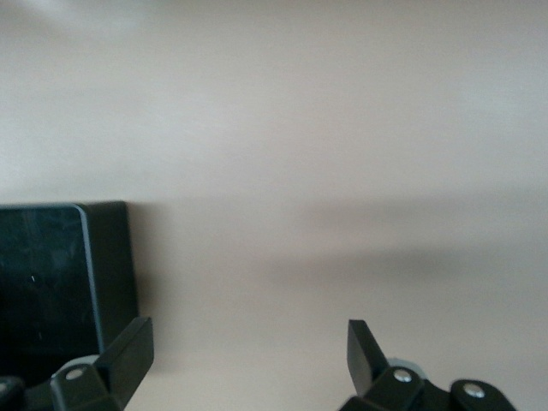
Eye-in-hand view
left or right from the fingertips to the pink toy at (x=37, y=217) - not in frame
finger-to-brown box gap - brown box not found
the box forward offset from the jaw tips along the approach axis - 30.3 cm
